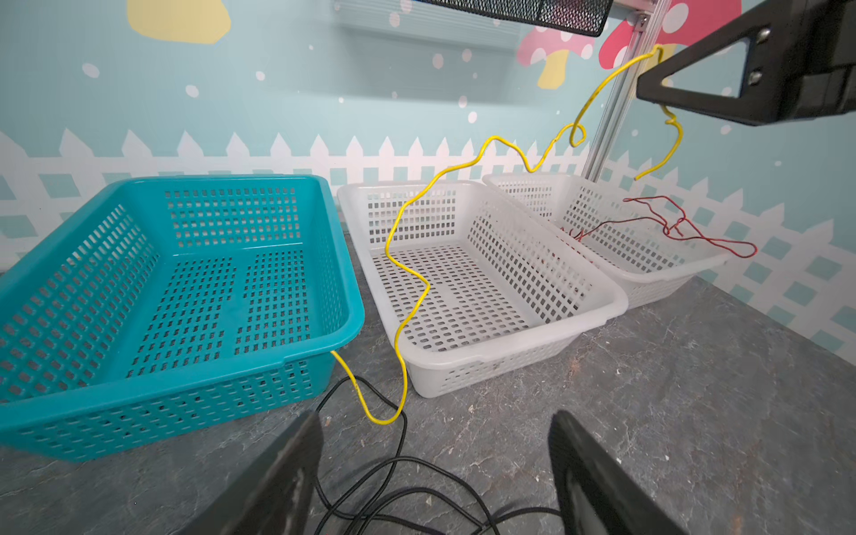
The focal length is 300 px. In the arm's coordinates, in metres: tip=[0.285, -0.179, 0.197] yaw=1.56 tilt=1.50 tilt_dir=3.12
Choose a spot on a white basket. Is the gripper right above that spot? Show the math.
White basket: pixel (518, 294)
Going straight down, the gripper lands: below the picture
Offset right in the picture: about 0.152 m
Offset up in the picture: about 0.303 m
Picture right, in the arm's axes = (cos(yaw), sin(yaw)) = (cos(1.56), sin(1.56)) = (0.011, 1.000)
Picture up, in the arm's axes = (-sin(yaw), cos(yaw)) = (-1.000, 0.011)
Move = offset right * picture right + offset up * picture up = 0.152 * (0.011, 1.000) + 0.303 * (-1.000, 0.011) = (-0.301, 0.155) m
Goal = tip + move = (0.285, -0.179) + (-0.301, 0.155) = (-0.016, -0.024) m
Distance to move = sqrt((-0.301)^2 + 0.155^2) = 0.339 m
Lined up (within 0.02 m)? 0.339 >= 0.02, so no
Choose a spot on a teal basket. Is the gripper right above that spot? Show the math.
Teal basket: pixel (183, 305)
Going straight down, the gripper lands: below the picture
Offset right in the picture: about -0.288 m
Offset up in the picture: about 0.237 m
Picture right, in the arm's axes = (cos(yaw), sin(yaw)) = (cos(1.56), sin(1.56)) = (0.011, 1.000)
Picture up, in the arm's axes = (-sin(yaw), cos(yaw)) = (-1.000, 0.011)
Move = offset right * picture right + offset up * picture up = -0.288 * (0.011, 1.000) + 0.237 * (-1.000, 0.011) = (-0.240, -0.285) m
Goal = tip + move = (0.285, -0.179) + (-0.240, -0.285) = (0.045, -0.464) m
Distance to move = sqrt((-0.240)^2 + (-0.285)^2) = 0.373 m
Lined up (within 0.02 m)? 0.373 >= 0.02, so no
